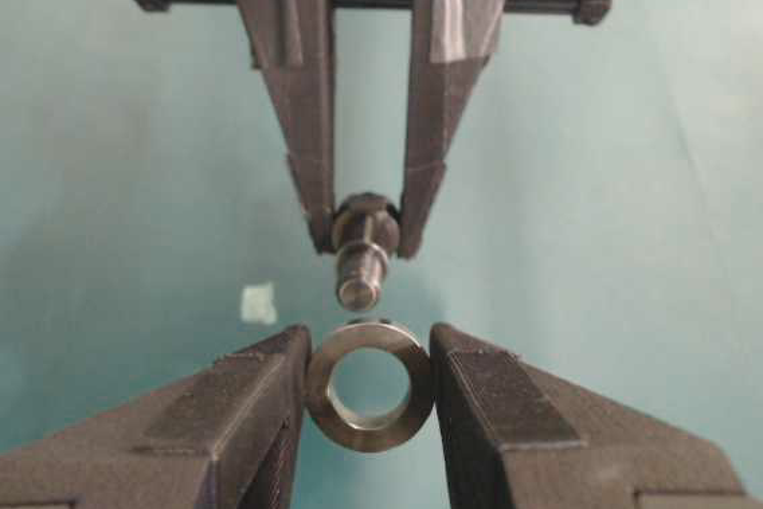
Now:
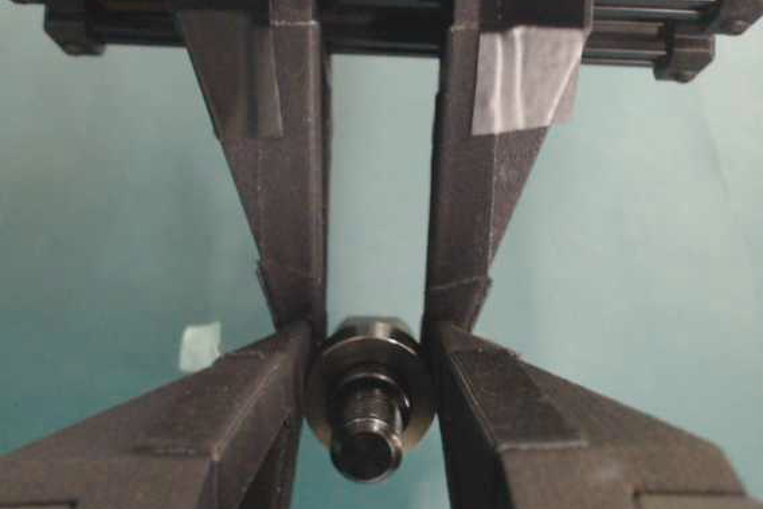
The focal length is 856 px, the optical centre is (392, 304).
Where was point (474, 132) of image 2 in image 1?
[431, 62]
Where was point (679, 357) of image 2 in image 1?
[634, 296]
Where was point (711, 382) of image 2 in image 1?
[661, 315]
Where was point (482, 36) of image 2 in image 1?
out of view
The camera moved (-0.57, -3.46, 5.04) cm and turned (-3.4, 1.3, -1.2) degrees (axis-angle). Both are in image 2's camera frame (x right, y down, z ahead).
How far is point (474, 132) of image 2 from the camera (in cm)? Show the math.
In image 1: (431, 62)
Lens distortion: small
Without the rotation = (431, 62) rotated by (3.4, -1.3, 1.2) degrees = (418, 7)
Parallax in y = 7 - 132 = -125 px
Pixels from centre = 7 - 304 = -297 px
Depth = (focal length · move down - pixels from centre · move ahead) / parallax = (856 · (-3.46) - (-297) · 5.04) / (-125) = (-2961.76 - (-1496.88)) / (-125) = -1464.88 / (-125) = 11.7 cm
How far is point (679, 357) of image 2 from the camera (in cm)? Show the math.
In image 1: (634, 296)
Lens distortion: small
Without the rotation = (634, 296) rotated by (3.4, -1.3, 1.2) degrees = (614, 250)
Parallax in y = 250 - 357 = -107 px
Pixels from centre = 250 - 304 = -54 px
Depth = (focal length · move down - pixels from centre · move ahead) / parallax = (856 · (-3.46) - (-54) · 5.04) / (-107) = (-2961.76 - (-272.16)) / (-107) = -2689.6 / (-107) = 25.1 cm
